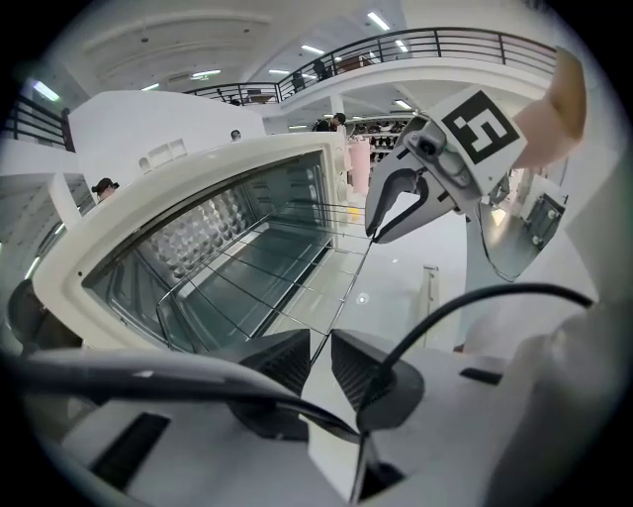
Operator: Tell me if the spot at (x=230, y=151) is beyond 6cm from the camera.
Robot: Yes
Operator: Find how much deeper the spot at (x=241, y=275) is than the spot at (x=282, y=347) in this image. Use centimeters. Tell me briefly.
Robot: by 19.8cm
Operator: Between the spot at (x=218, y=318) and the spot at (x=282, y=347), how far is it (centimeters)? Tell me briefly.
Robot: Estimated: 20.0cm.
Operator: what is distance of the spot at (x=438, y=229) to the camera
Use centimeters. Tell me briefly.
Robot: Maybe 40.5cm.
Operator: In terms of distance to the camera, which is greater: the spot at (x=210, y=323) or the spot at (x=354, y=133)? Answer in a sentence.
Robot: The spot at (x=354, y=133) is farther.
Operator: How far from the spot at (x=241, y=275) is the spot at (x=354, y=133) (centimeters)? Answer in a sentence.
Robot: My estimate is 433.7cm.
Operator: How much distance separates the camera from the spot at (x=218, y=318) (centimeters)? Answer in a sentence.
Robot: The depth is 20.4cm.
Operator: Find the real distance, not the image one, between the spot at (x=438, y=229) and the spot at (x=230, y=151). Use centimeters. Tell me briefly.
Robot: ~55.7cm
